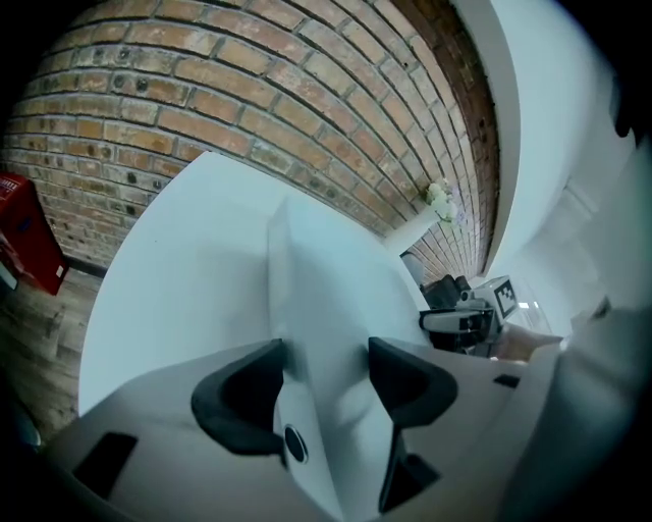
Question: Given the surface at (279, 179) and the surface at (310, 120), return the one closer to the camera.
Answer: surface at (310, 120)

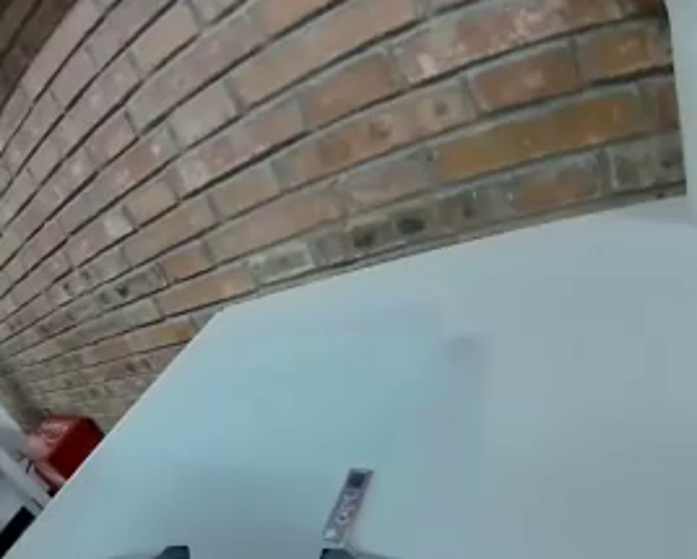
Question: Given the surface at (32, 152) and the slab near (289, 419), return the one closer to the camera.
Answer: slab near (289, 419)

